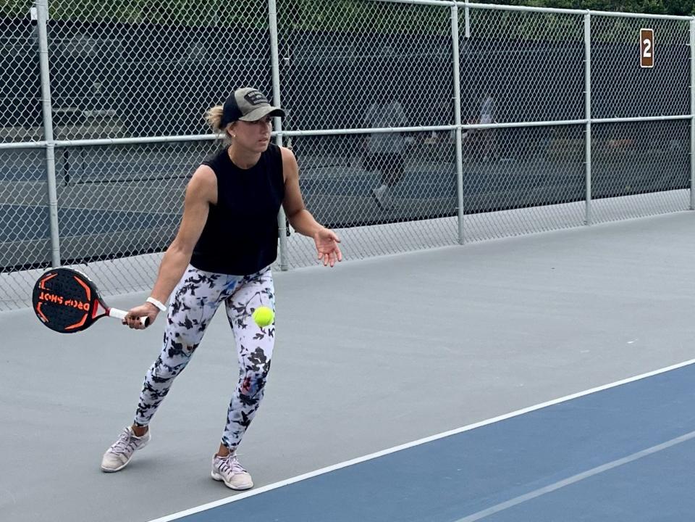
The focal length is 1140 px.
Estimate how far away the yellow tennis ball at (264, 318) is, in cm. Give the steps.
Edges: (252, 317), (274, 317)
Physical size ≈ 9.7 cm
Size in pixels = 274 - 252 = 22 px
Distance from the camera = focal length · physical size / size in pixels = 1140 · 9.7 / 22 = 502.6 cm
